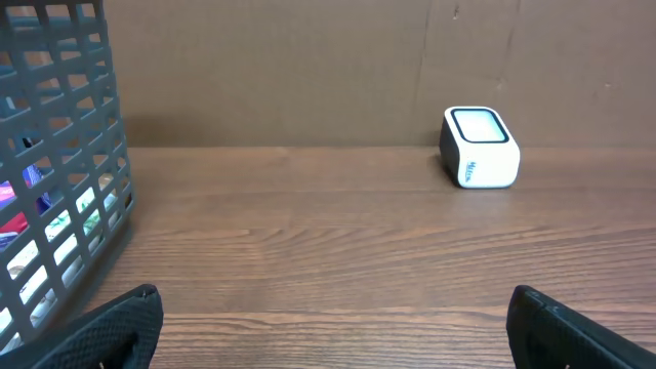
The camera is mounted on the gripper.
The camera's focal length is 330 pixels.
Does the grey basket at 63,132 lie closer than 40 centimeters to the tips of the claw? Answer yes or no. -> yes
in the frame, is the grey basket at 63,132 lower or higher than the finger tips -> higher
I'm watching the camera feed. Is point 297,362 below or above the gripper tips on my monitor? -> below
